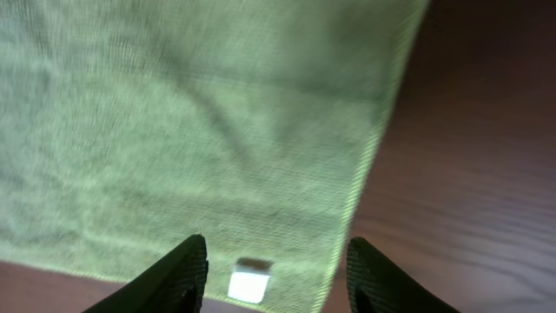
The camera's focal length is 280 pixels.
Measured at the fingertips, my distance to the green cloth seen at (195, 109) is 7.6 centimeters.
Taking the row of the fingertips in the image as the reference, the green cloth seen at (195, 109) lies above it.
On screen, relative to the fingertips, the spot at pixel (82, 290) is lower.
